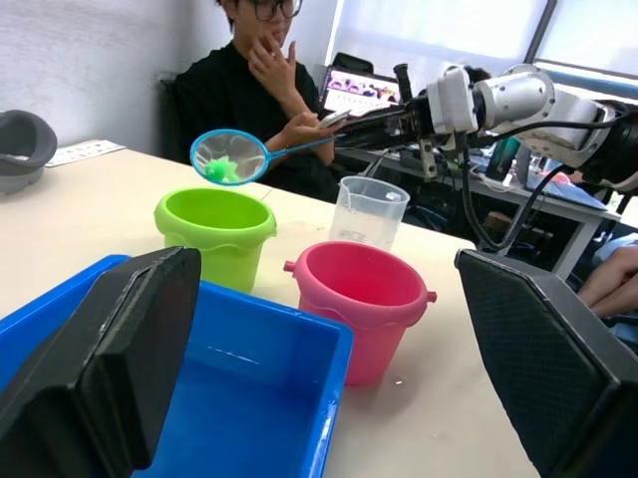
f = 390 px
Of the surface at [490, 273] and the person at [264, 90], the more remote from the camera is the person at [264, 90].
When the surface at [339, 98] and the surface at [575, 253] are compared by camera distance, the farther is the surface at [339, 98].
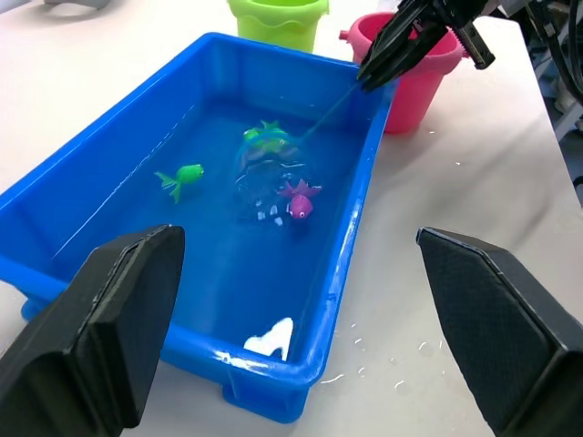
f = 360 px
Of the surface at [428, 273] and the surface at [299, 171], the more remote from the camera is the surface at [299, 171].
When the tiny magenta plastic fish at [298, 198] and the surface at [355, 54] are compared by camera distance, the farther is the surface at [355, 54].
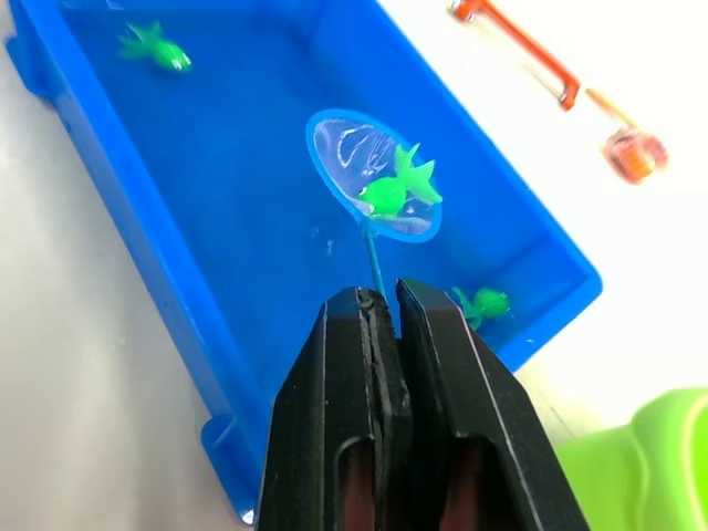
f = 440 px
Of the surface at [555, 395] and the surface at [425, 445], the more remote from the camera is the surface at [555, 395].
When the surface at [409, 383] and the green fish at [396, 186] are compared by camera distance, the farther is the green fish at [396, 186].
